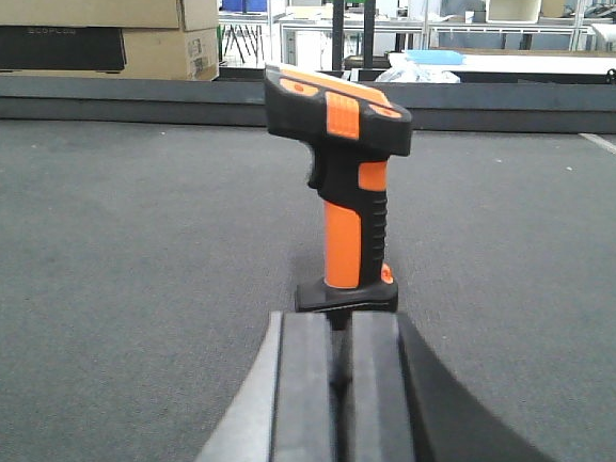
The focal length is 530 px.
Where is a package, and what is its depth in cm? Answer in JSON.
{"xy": [130, 53], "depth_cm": 97.1}
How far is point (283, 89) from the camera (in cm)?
31.1
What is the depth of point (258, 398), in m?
0.089
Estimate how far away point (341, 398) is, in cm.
9.0
